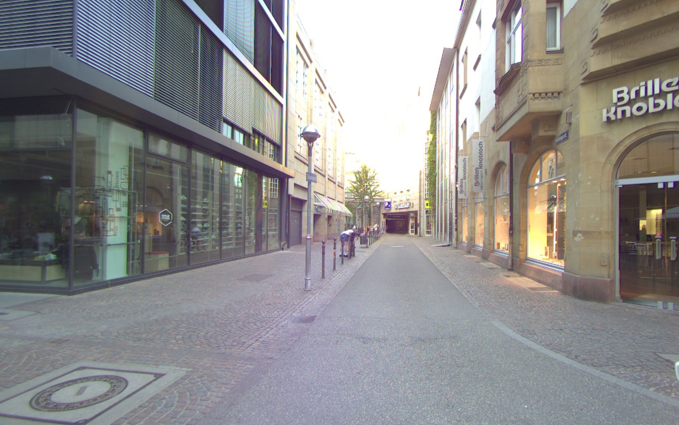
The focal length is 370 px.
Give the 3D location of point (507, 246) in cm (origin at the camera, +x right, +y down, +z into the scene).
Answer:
(535, 105, 1175)

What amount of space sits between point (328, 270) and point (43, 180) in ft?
49.9

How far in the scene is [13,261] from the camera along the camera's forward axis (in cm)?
871

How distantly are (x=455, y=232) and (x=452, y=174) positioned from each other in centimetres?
358

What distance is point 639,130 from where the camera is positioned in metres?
6.70

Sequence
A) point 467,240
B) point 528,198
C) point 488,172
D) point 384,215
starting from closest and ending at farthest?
point 528,198
point 488,172
point 467,240
point 384,215

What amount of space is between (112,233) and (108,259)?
2.00 ft

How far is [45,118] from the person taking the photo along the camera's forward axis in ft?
29.4

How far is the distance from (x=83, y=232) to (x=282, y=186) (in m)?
12.2

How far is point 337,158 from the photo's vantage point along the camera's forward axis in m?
40.8

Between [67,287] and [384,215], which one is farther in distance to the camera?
[384,215]

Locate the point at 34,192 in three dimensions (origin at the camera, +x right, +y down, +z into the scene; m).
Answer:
(-16.09, -0.98, 19.31)

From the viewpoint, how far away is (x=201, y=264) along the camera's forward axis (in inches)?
469

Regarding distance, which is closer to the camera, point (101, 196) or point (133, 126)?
point (101, 196)

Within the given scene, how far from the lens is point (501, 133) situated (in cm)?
1066

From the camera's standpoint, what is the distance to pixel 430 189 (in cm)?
3693

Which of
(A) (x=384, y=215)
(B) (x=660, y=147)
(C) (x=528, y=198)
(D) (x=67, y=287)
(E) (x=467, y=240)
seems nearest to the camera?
(D) (x=67, y=287)

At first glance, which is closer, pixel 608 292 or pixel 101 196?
pixel 608 292

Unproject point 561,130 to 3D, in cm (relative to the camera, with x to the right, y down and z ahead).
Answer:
(489, -173, 817)

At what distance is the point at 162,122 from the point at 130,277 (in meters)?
3.85

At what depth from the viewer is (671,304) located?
21.4 feet

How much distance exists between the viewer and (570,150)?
25.1ft

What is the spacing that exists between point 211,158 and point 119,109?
5.02 meters
